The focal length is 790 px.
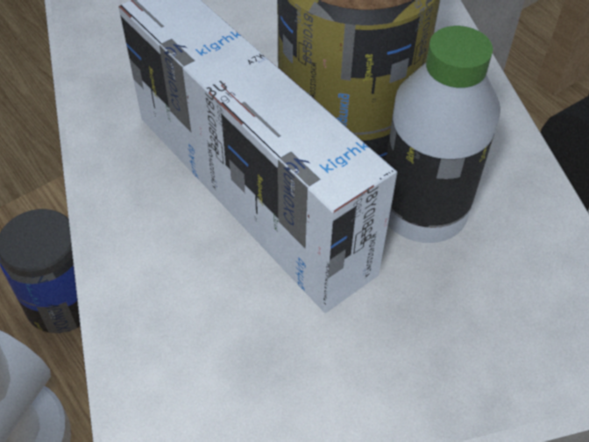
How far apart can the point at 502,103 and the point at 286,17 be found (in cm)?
18.6

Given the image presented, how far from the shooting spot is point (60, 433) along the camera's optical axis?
31.20 inches

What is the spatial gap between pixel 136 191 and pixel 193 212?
3.9 cm

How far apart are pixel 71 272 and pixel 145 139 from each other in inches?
14.24

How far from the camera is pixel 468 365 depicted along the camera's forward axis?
41.3 cm

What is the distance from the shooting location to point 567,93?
2298mm

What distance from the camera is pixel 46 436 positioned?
789 millimetres

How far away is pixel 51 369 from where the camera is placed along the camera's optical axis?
0.87 m

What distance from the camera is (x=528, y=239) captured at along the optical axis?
0.46m

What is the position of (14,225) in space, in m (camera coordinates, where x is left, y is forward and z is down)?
(0.291, 0.826, 0.005)

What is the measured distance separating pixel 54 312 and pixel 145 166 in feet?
1.38

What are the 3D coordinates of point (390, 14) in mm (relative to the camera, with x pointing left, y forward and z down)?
(-47, 388, -101)

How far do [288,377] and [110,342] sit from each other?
0.10m

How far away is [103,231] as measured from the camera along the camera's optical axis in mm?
463

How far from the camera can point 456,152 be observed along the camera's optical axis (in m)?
0.40

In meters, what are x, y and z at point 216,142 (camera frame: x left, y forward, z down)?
(0.043, 0.430, -0.043)

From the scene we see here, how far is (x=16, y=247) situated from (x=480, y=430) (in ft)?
1.86

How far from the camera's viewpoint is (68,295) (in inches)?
33.25
